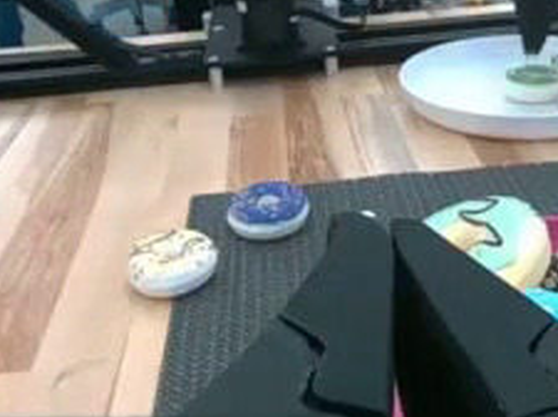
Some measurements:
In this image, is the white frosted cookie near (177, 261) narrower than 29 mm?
no
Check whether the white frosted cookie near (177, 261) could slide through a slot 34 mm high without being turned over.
yes
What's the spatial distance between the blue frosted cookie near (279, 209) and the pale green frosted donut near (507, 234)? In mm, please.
167 mm
